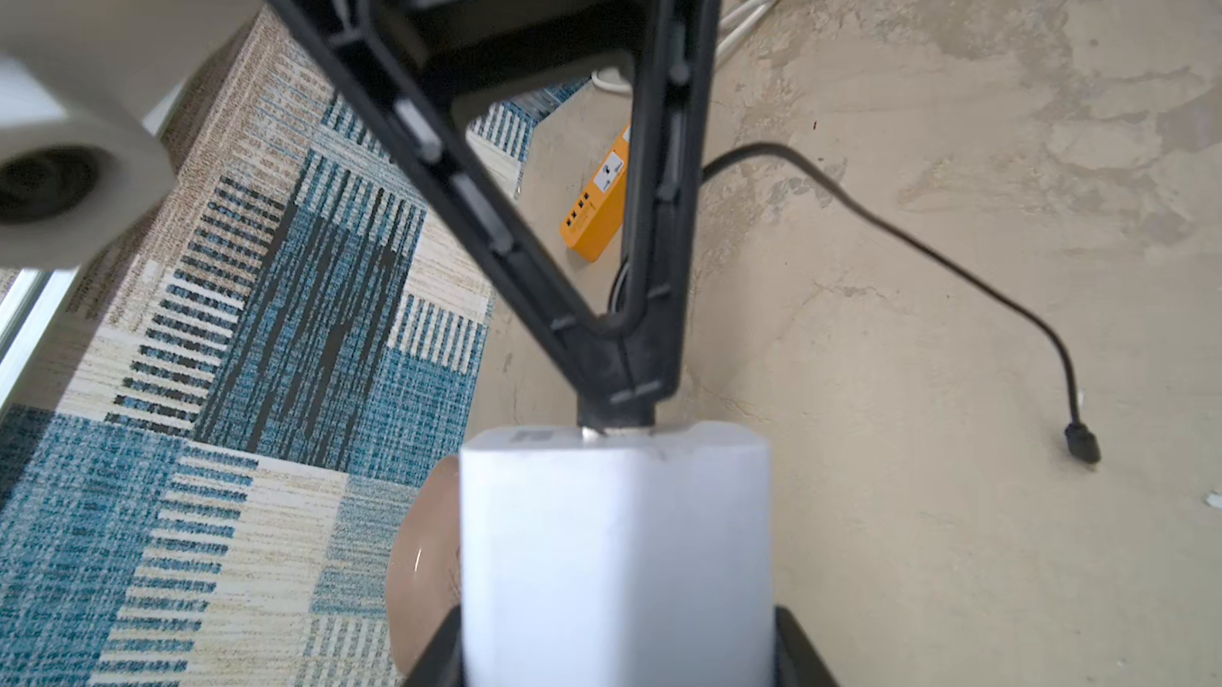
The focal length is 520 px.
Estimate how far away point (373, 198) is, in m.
0.632
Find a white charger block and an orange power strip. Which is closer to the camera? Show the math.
White charger block: pixel (616, 576), depth: about 7.5 cm
Orange power strip: pixel (596, 218), depth: about 50.7 cm
Comparison: 7.5 < 50.7
Closer: white charger block
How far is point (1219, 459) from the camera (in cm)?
18.5
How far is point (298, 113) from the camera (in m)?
0.593
